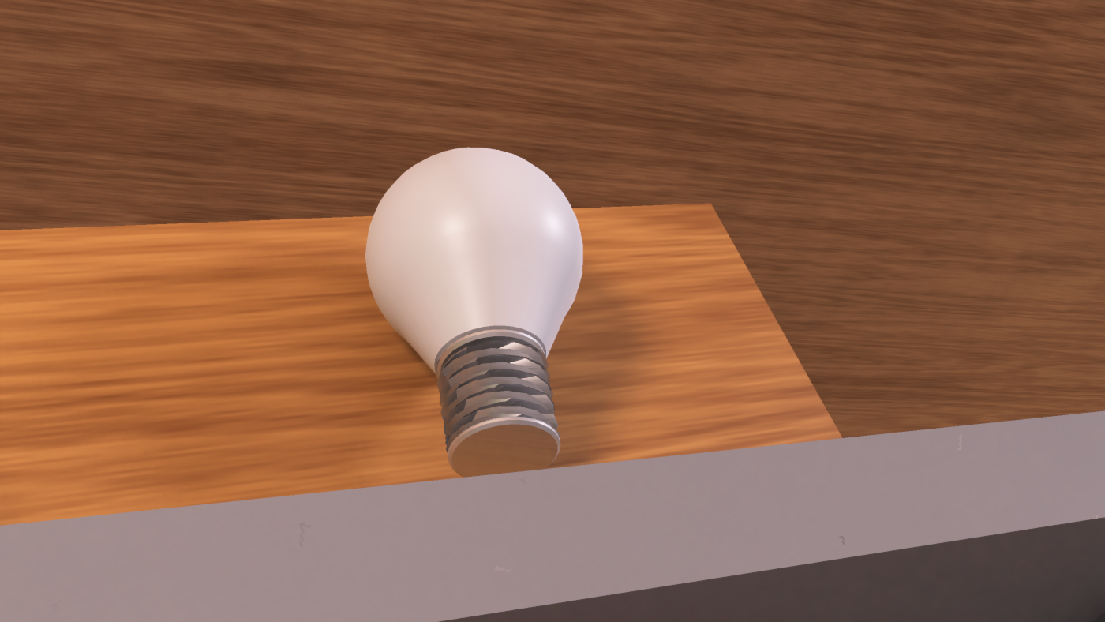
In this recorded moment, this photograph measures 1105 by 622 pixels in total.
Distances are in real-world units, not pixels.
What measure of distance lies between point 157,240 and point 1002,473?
13.6 cm

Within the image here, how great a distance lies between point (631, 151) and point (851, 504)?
21.21 inches

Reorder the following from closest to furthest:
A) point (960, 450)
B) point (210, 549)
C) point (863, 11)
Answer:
point (210, 549), point (960, 450), point (863, 11)

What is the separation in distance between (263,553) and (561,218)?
117mm

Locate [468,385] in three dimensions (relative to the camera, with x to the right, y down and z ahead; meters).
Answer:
(-0.012, 0.011, 0.231)

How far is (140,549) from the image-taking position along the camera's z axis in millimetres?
132

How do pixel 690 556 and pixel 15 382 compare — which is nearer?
pixel 690 556

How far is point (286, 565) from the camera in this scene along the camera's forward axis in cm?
13.7

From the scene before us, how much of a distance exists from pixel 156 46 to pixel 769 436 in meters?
0.37

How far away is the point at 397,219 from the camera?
0.794ft

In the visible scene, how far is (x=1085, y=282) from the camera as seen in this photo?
0.90 m

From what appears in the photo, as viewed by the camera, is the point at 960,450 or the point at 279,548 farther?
the point at 960,450

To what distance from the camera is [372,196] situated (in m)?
0.68

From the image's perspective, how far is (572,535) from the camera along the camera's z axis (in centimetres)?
15.2

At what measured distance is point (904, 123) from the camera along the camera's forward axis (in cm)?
73.8

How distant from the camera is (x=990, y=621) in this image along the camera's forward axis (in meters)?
0.20

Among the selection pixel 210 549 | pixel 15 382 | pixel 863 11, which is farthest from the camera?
pixel 863 11

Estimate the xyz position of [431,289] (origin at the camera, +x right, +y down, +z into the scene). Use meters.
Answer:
(-0.018, -0.003, 0.238)

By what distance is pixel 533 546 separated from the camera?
149mm

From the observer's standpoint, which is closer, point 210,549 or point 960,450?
point 210,549

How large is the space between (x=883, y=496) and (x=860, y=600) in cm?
1.4

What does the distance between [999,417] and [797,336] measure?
8.59 inches

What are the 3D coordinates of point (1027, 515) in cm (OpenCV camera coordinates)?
(5.3, 2.3, 18.0)
